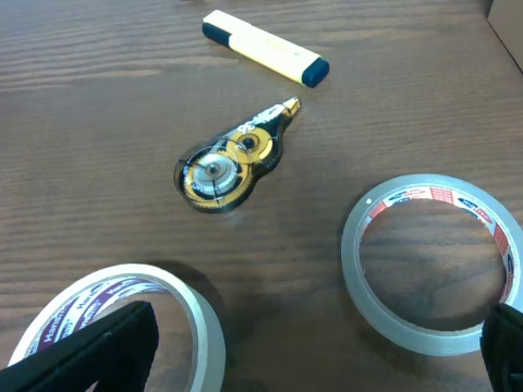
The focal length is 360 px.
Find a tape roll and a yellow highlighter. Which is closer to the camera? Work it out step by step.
Tape roll: at (434, 186), depth ~ 20.0 cm
Yellow highlighter: at (286, 58), depth ~ 25.8 cm
Depths: 20.0 < 25.8
Answer: tape roll
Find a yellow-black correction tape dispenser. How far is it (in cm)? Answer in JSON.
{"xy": [220, 168], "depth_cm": 21.5}
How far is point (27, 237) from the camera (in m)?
0.215
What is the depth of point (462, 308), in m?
0.174
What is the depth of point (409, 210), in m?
0.203
